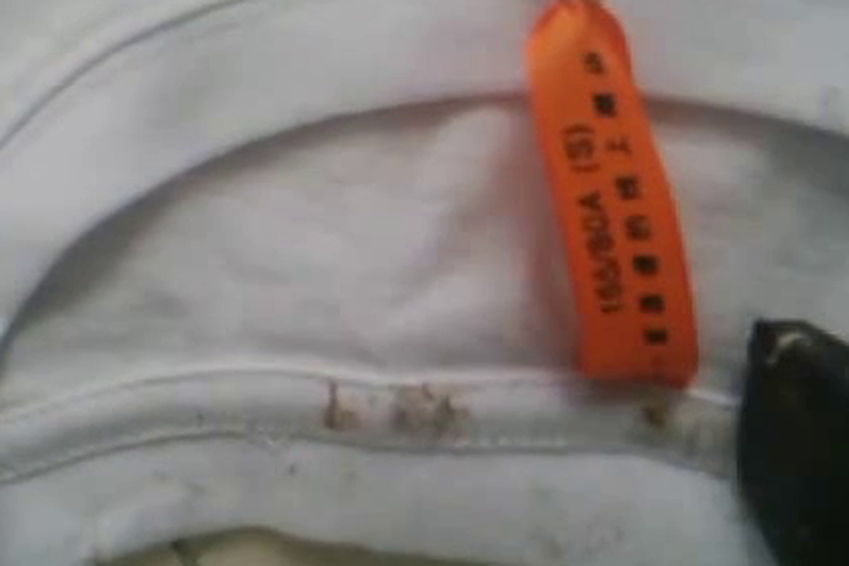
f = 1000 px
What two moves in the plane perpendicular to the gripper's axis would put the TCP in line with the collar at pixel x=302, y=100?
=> left by 0.2 in / up by 1.2 in
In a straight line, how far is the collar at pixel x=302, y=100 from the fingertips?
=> 1.5 in
